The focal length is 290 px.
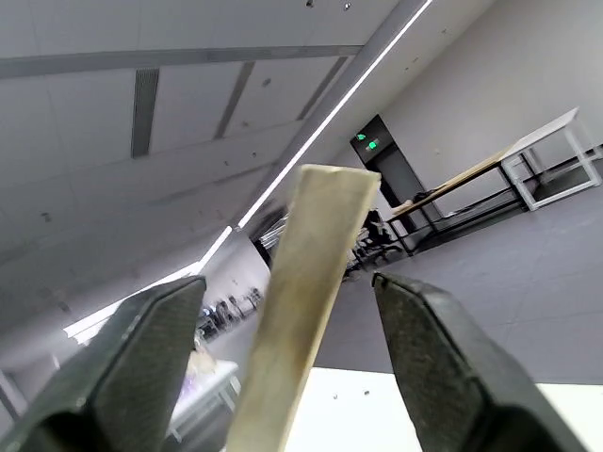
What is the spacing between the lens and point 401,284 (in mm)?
80

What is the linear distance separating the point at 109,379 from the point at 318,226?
0.07 m

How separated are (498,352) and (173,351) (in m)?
0.07

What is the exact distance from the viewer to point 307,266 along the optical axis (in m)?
0.10

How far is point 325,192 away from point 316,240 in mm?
17

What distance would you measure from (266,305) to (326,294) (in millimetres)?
23

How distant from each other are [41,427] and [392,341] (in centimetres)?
8.2

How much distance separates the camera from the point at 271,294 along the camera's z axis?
10.5 cm

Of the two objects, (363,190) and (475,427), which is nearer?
(475,427)

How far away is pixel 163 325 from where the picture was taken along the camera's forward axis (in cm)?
7.1

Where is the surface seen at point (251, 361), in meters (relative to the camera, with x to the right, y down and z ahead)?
(-0.019, 0.045, 0.111)

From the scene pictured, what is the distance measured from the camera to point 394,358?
86 millimetres

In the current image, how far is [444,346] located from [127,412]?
0.07m

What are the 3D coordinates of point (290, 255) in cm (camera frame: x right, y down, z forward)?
(-0.3, 0.3, 10.3)

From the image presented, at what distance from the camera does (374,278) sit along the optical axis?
4.01 inches

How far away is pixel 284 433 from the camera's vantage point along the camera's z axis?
0.11 meters

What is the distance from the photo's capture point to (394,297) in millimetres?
83

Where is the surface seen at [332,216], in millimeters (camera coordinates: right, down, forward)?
(12, -11, 101)

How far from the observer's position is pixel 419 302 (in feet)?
0.23
